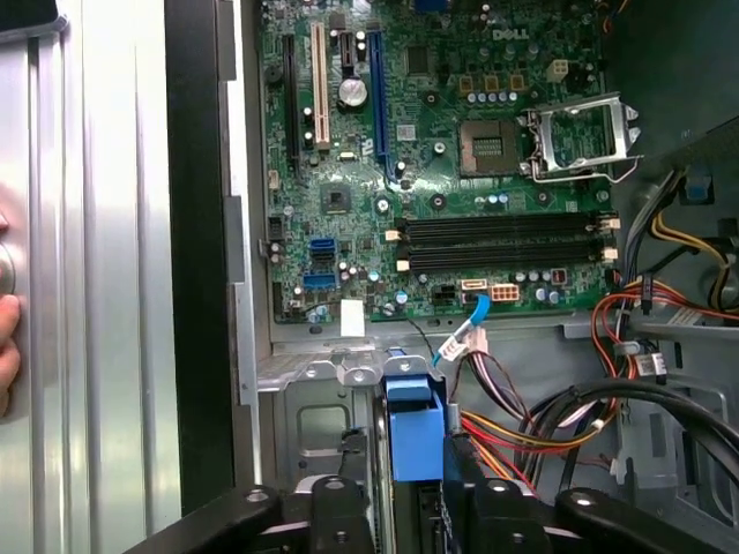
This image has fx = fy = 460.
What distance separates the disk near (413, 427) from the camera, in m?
Approx. 0.176 meters.
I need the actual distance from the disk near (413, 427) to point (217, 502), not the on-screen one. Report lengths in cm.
Approx. 9.2 centimeters.
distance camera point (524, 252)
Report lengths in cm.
Approx. 31.8 centimeters.
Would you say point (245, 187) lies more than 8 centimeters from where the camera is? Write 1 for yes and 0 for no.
1
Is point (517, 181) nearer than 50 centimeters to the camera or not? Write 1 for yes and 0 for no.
1
